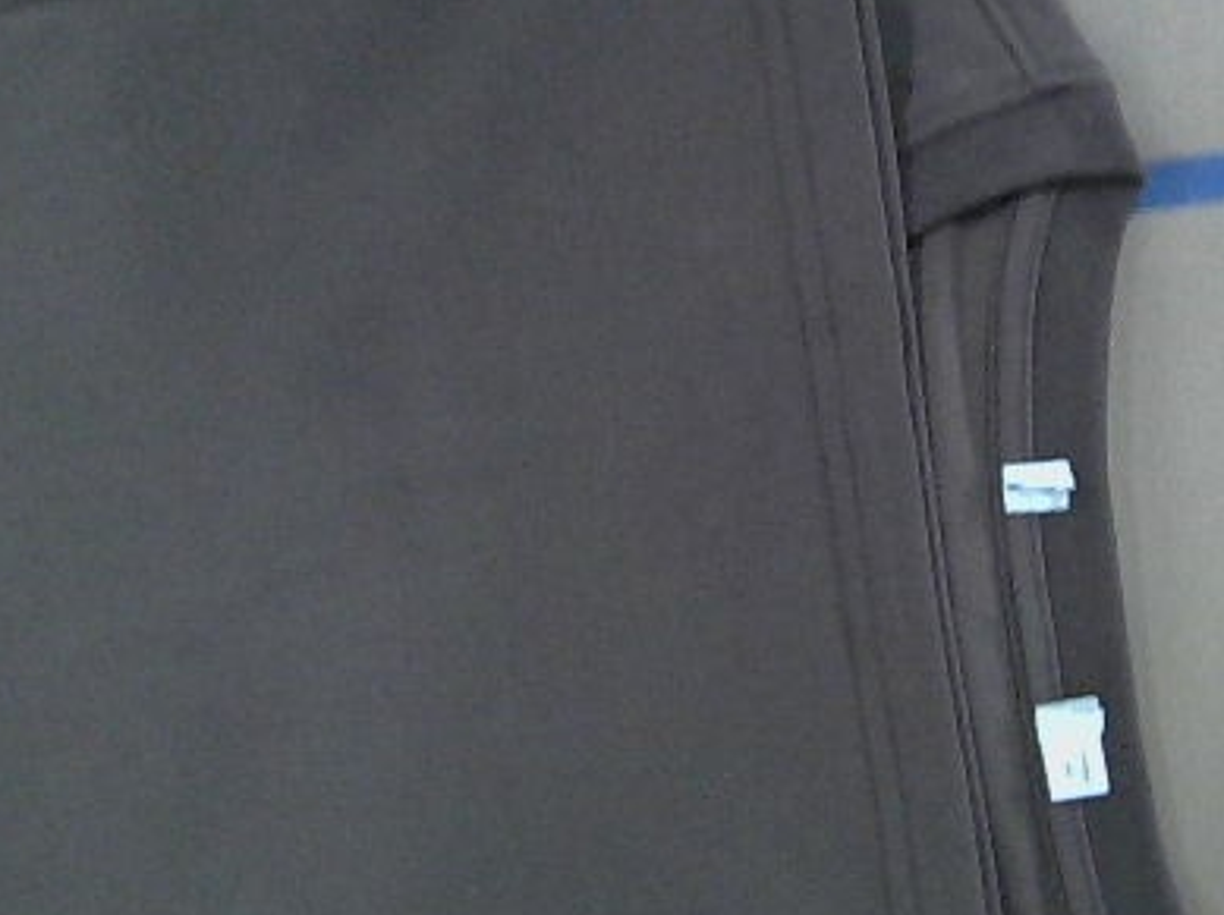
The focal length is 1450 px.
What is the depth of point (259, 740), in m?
0.315
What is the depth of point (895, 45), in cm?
28.8
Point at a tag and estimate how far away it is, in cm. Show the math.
Location: (1071, 724)
Edges: (1067, 698), (1080, 797)
Size in the image = √((1080 − 1067)² + (797 − 698)²) = 100 px
Real size ≈ 2.0 cm
Depth = focal length × real size ÷ size in the image = 1450 × 2.0 ÷ 100 = 29.0 cm
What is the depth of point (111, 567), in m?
0.318
